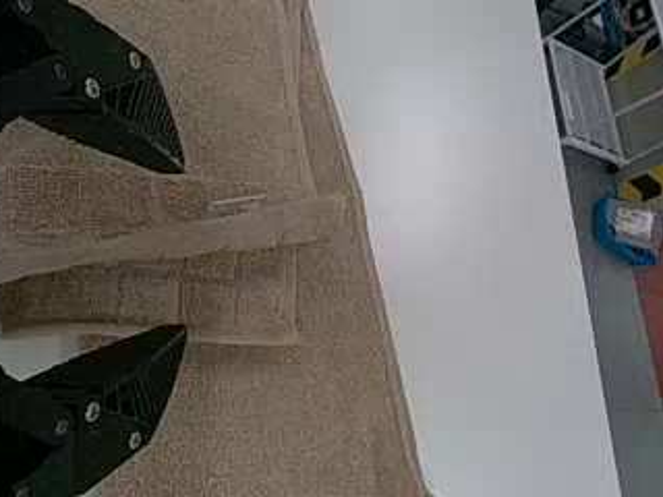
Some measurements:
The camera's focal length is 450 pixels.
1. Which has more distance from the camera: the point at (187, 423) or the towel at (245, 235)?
towel at (245, 235)
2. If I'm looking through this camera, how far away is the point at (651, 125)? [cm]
189.5
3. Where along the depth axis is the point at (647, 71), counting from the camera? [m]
1.982
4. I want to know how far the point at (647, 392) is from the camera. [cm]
167.7
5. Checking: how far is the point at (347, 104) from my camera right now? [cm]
33.5
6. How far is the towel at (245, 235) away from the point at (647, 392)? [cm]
198.9
